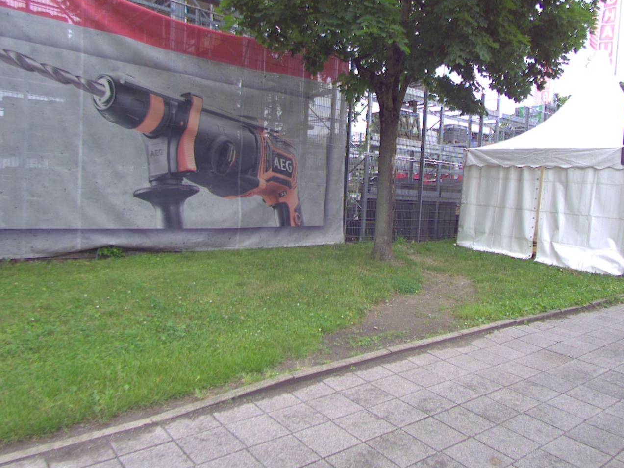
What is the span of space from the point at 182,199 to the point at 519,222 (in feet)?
23.2

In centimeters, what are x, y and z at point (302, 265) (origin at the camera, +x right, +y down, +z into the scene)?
(-15, 45, 739)

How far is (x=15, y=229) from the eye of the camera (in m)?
6.95

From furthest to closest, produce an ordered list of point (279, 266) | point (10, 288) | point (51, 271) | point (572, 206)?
point (572, 206)
point (279, 266)
point (51, 271)
point (10, 288)

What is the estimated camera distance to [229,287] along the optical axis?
19.4ft

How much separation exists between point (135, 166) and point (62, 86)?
1504mm

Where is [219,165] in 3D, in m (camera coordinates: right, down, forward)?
(-1.66, -1.18, 8.73)

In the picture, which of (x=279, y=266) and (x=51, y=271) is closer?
(x=51, y=271)

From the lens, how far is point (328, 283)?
623cm

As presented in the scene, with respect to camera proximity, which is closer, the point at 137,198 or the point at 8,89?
the point at 8,89

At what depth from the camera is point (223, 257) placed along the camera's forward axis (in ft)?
25.9

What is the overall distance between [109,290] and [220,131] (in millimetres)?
3990

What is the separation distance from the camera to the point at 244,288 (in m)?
5.96

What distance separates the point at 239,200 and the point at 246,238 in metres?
0.72

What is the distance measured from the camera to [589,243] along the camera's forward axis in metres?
9.26

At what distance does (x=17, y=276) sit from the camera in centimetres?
599

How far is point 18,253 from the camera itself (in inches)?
275

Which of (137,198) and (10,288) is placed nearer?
(10,288)

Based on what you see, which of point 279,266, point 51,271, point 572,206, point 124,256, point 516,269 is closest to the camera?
point 51,271

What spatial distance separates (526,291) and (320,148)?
16.6ft

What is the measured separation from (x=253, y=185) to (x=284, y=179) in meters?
0.69

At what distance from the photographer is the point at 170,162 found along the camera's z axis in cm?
818

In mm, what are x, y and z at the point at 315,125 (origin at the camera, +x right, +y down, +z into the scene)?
(83, -2136, 9900)
